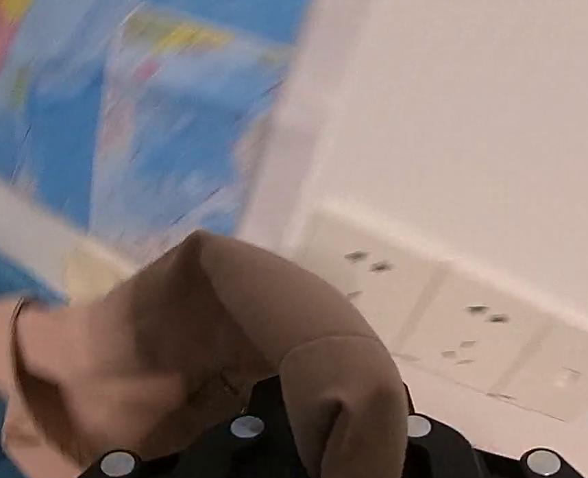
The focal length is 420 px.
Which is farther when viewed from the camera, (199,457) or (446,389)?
(446,389)

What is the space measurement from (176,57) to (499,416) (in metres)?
0.338

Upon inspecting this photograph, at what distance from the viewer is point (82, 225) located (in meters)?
0.290

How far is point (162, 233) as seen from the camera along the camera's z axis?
0.277m

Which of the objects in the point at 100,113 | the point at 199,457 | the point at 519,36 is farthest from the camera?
the point at 100,113

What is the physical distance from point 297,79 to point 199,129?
67mm

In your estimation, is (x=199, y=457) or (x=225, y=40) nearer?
(x=199, y=457)

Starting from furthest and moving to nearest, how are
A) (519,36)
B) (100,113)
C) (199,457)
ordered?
(100,113) → (519,36) → (199,457)

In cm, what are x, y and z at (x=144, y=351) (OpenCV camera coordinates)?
(-5.6, 4.1, 14.6)

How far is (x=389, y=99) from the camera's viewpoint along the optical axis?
8.56 inches

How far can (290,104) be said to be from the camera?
231mm

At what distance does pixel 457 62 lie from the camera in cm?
20.0

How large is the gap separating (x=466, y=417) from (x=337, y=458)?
0.263 metres

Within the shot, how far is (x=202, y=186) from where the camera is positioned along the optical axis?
261mm

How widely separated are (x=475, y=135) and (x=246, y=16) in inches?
5.69

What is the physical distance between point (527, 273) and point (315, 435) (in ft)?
0.677

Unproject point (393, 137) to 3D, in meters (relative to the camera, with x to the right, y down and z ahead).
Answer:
(0.055, -0.057, 0.225)

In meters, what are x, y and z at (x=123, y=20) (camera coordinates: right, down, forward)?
(-0.111, -0.139, 0.228)

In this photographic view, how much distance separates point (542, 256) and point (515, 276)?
2.1cm

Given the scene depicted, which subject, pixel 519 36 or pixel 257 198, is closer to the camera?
pixel 519 36

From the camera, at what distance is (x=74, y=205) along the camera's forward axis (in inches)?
11.25

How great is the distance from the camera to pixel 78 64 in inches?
9.63

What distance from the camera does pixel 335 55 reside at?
0.214 meters
